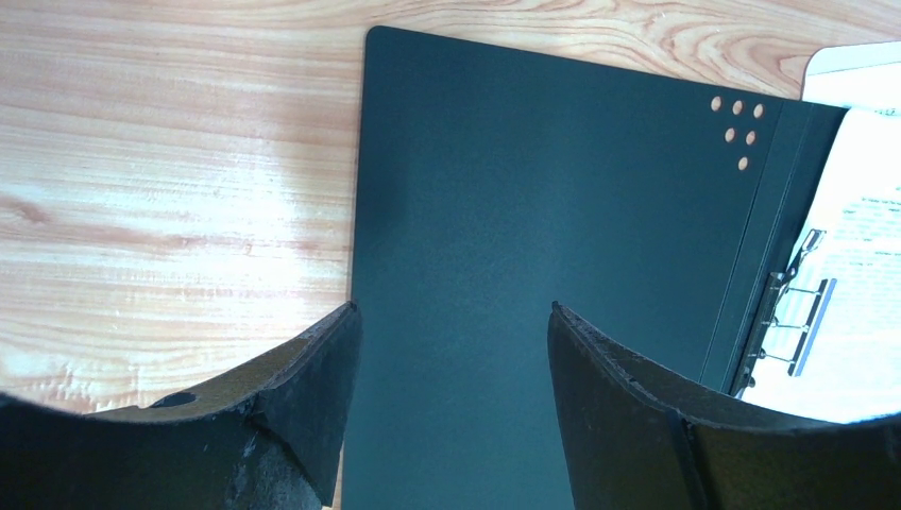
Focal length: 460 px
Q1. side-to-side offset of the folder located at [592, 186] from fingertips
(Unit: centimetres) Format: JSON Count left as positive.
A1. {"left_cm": -7.3}

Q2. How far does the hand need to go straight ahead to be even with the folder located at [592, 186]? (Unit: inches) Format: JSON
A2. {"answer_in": 4.2}

